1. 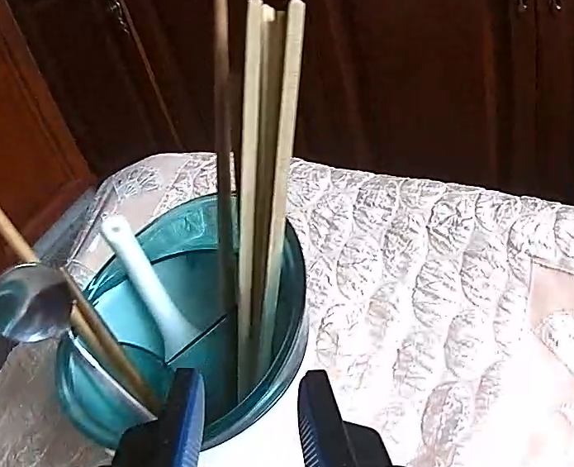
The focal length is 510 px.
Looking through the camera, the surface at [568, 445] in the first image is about 238 millimeters away.
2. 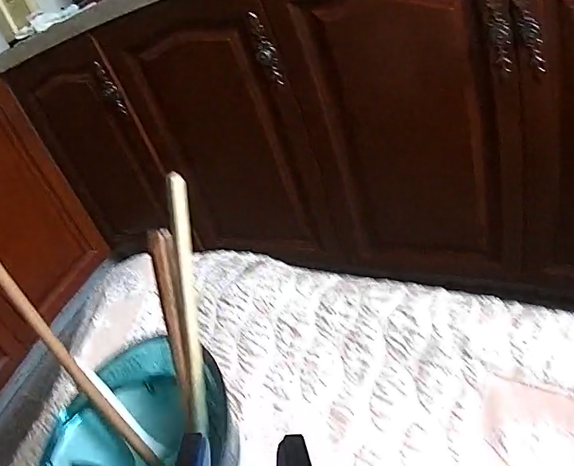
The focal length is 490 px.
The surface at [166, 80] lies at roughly 978 millimeters from the camera.
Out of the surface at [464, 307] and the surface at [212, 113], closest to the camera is the surface at [464, 307].
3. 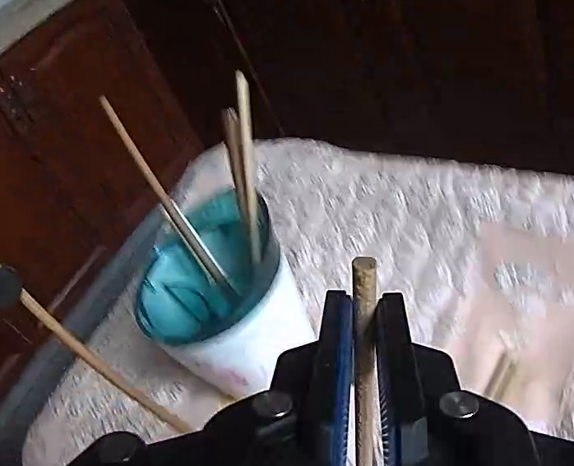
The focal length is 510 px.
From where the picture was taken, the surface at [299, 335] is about 382 millimeters away.
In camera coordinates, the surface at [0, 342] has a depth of 1253 millimeters.
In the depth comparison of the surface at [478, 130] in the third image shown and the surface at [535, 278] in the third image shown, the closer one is the surface at [535, 278] in the third image shown.
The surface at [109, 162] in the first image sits 1405 millimeters from the camera.
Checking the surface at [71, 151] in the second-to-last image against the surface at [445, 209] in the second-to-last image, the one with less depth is the surface at [445, 209] in the second-to-last image.
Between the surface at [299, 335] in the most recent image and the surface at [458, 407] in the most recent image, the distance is 303 millimeters.
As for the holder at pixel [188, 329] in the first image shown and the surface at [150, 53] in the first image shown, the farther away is the surface at [150, 53] in the first image shown.
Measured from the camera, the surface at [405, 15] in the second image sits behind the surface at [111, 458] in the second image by 463 millimeters.
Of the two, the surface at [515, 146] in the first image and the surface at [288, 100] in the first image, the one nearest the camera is the surface at [288, 100] in the first image.
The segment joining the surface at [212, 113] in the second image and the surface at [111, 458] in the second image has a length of 847 millimeters.
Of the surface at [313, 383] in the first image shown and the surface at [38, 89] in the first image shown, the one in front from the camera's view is the surface at [313, 383] in the first image shown.
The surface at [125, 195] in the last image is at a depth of 1510 millimeters.
